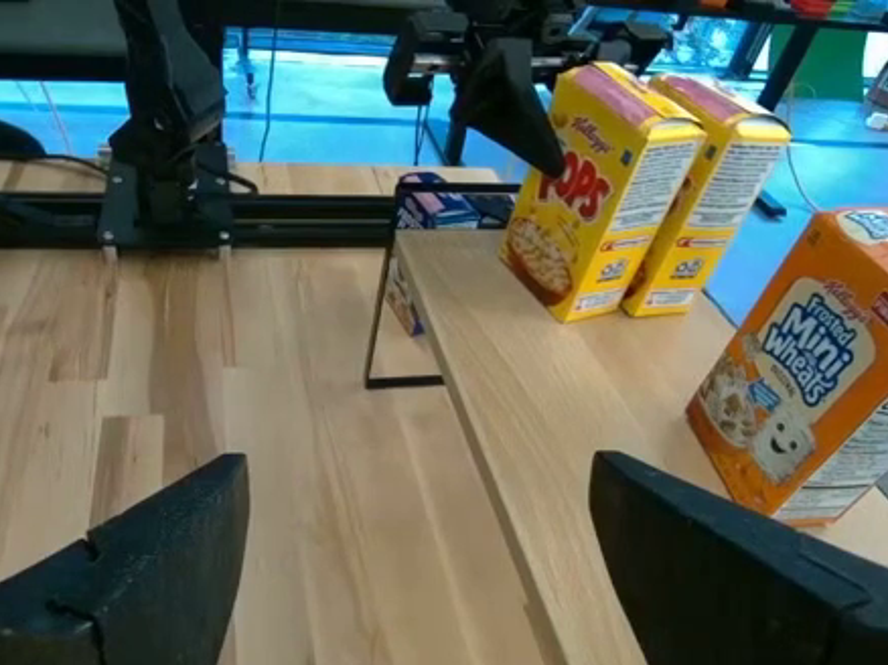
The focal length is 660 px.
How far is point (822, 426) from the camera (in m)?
0.259
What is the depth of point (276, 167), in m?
0.795
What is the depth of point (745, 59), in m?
3.158
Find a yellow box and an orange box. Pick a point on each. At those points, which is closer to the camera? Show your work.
Yellow box: at (588, 211), depth ≈ 35.0 cm
Orange box: at (864, 351), depth ≈ 24.2 cm
Compare the depths: 24.2 < 35.0
Closer: orange box
